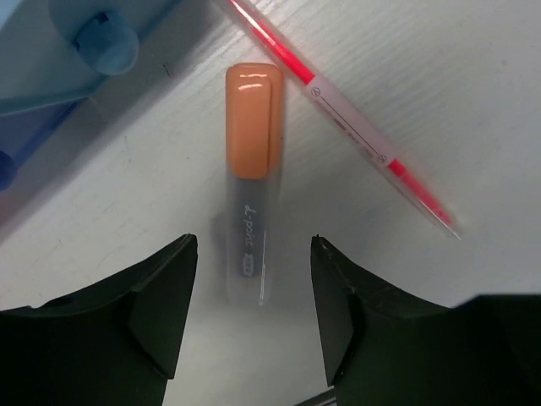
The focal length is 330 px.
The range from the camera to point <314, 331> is 19.3 cm.
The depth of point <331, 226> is 16.5 cm.
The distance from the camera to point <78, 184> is 16.9 cm.
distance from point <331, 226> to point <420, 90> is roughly 7.2 cm
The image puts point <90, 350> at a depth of 6.1 cm.
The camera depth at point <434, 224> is 15.9 cm.
